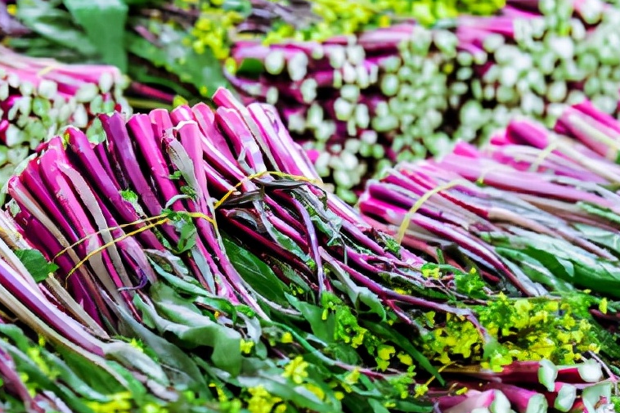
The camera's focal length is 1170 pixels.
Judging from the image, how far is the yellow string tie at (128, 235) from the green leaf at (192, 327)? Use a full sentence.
The direct distance between the yellow string tie at (128, 235) and the green leaf at (192, 327) works out to 8.3 cm.
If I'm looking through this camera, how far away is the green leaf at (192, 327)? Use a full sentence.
The camera is separated from the green leaf at (192, 327) by 63.0 cm.
